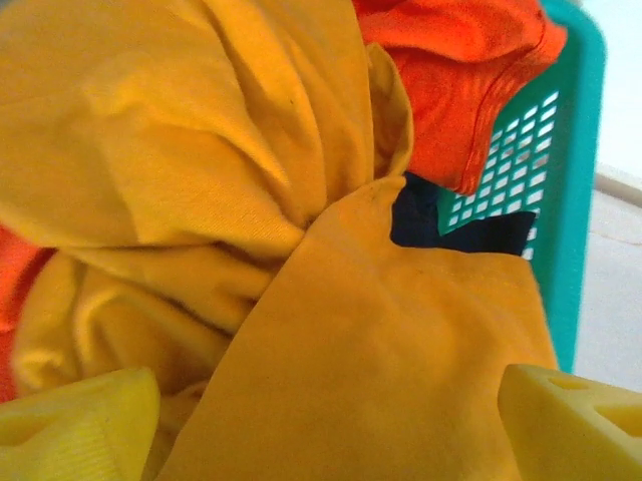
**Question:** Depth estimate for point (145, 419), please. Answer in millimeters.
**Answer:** Around 89 mm

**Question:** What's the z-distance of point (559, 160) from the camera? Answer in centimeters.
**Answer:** Around 18.1 cm

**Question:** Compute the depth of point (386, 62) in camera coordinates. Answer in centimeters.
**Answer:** Around 18.1 cm

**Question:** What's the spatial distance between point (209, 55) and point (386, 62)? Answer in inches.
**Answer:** Around 4.0 in

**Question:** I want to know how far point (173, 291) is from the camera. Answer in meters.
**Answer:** Around 0.111 m

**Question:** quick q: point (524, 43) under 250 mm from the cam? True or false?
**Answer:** True

